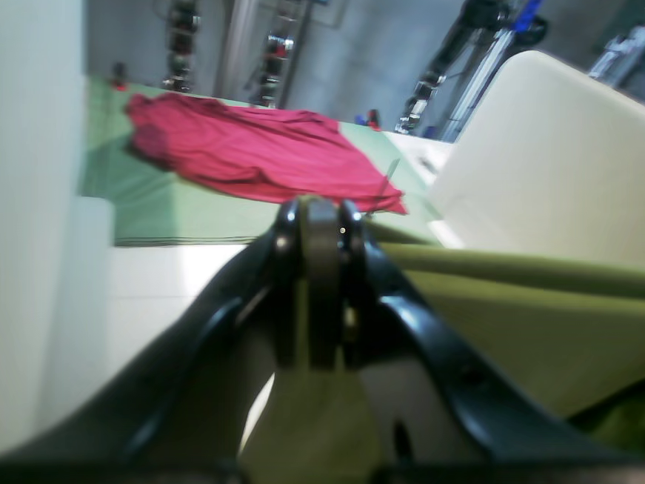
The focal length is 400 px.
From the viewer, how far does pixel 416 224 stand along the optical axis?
1.063 meters

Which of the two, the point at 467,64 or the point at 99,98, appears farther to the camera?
the point at 467,64

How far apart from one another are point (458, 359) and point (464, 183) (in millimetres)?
1084

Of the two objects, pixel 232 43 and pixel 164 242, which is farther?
pixel 232 43

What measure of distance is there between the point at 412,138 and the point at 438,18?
1252 millimetres

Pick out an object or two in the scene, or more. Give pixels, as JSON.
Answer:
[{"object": "t-shirt", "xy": [574, 316]}]

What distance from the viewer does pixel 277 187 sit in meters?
0.973

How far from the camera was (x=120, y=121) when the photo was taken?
964mm

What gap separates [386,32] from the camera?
2294 mm

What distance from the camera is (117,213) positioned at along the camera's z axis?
0.739 meters

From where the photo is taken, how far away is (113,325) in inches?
22.32

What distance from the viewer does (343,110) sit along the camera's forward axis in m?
2.526

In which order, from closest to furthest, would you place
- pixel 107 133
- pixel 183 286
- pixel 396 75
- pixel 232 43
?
pixel 183 286 < pixel 107 133 < pixel 232 43 < pixel 396 75

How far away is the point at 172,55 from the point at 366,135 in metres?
0.681

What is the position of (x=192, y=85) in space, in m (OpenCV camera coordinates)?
(-0.441, -0.528, 1.355)

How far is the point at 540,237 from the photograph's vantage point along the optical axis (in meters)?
0.894

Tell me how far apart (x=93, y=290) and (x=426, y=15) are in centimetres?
236.7

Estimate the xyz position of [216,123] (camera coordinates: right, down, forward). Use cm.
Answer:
(-29.1, -32.5, 110.2)
